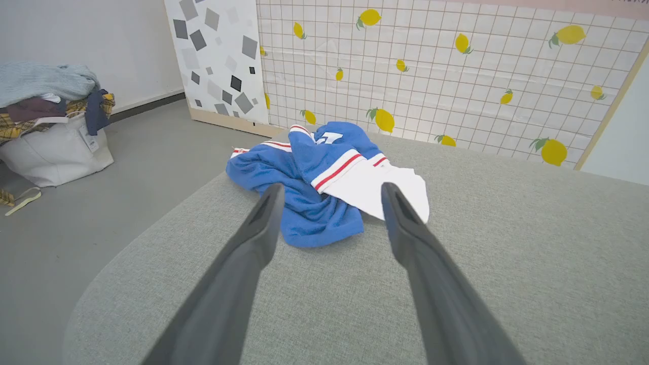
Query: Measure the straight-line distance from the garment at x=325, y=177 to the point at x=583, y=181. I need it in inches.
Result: 16.4 in
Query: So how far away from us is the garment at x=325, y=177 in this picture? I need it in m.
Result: 0.286 m
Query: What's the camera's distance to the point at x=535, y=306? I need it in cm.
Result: 20.3 cm
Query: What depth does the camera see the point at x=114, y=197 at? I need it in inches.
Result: 35.7 in
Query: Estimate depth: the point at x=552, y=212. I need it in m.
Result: 0.300 m
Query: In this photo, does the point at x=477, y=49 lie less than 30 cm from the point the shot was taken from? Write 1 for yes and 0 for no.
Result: 0
